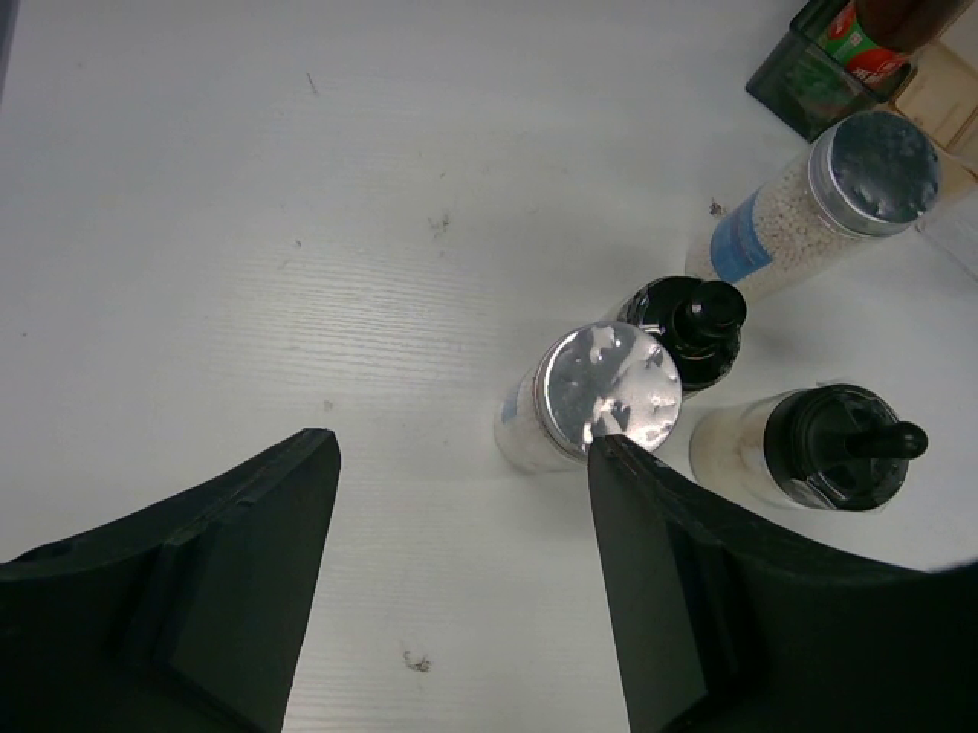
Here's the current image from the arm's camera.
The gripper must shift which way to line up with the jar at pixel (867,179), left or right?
Right
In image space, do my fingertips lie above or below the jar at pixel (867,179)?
Below
